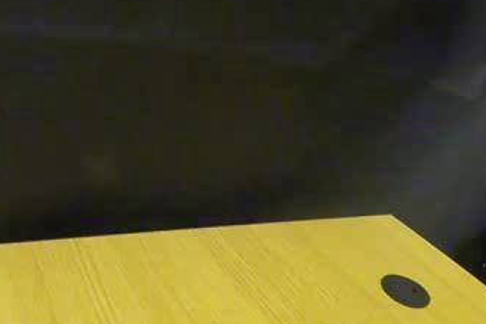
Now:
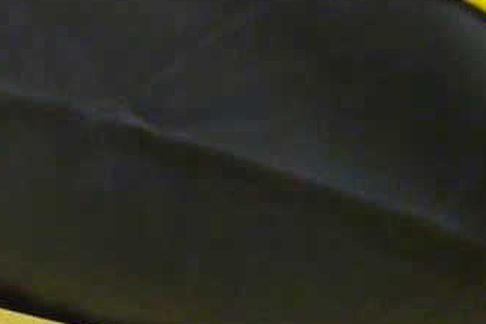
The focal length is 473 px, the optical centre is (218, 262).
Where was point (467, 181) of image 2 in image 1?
out of view
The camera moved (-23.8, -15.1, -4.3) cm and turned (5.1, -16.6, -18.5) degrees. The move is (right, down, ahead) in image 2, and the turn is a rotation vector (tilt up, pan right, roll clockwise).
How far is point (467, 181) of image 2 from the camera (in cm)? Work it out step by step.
In image 1: out of view, so can't triangulate
Depth ≈ 27.7 cm
